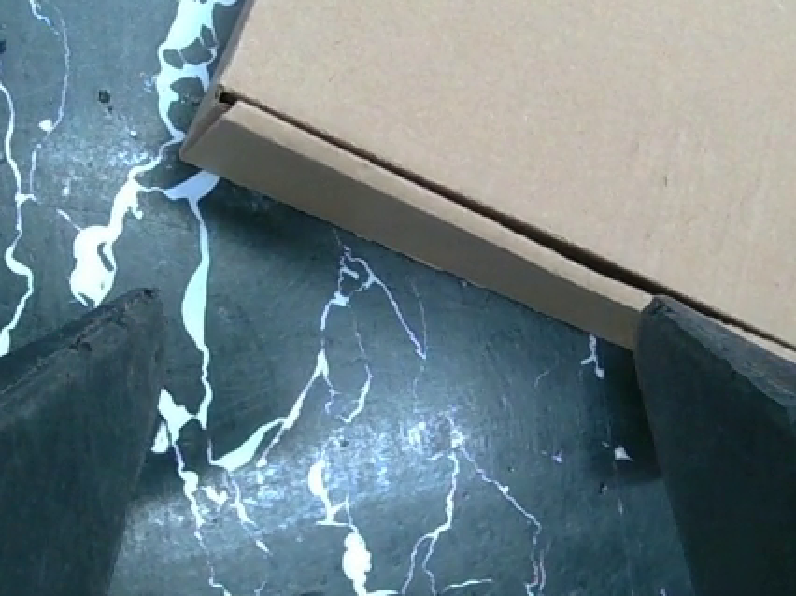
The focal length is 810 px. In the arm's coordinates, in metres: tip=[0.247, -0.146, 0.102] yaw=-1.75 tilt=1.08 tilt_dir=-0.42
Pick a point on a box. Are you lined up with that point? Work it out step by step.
Box: at (593, 60)
Where the gripper would land, going straight down: (271, 322)
Error right in the image ≈ 0.064 m
Error up in the image ≈ 0.067 m
Image right, in the arm's axes = (cos(yaw), sin(yaw)) = (cos(-1.75), sin(-1.75)) = (-0.178, -0.984)
Image up, in the arm's axes = (-sin(yaw), cos(yaw)) = (0.984, -0.178)
Move = error right × image right + error up × image up = 0.064 × (-0.178, -0.984) + 0.067 × (0.984, -0.178) = (0.055, -0.075) m
New position = tip + move = (0.247, -0.146) + (0.055, -0.075) = (0.302, -0.221) m
Distance to move = √(0.055² + (-0.075)²) = 0.093 m
Lined up (within 0.02 m)? 0.093 ≥ 0.02, so no
